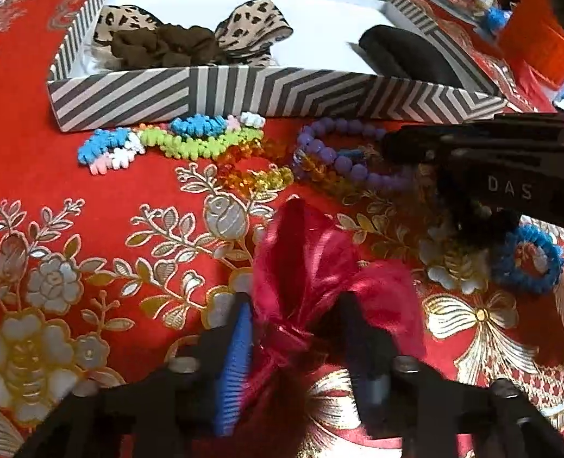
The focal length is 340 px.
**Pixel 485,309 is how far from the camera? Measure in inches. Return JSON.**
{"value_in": 6.0}

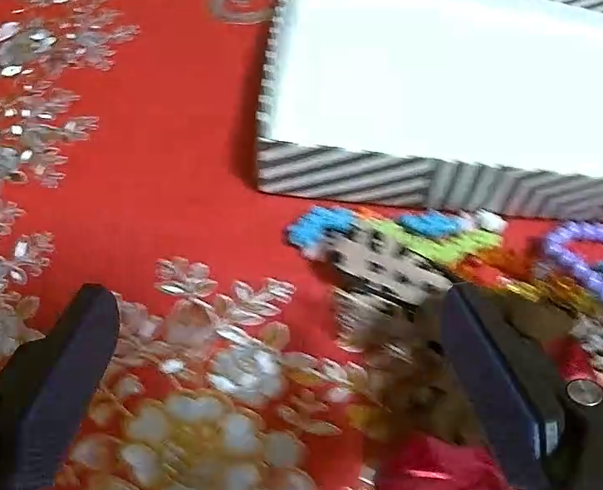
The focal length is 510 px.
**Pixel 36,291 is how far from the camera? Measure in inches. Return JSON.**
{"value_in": 8.4}

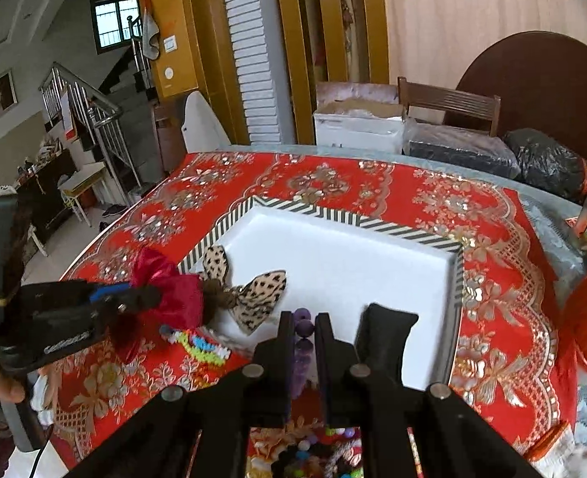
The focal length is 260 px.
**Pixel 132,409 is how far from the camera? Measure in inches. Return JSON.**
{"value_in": 8.0}

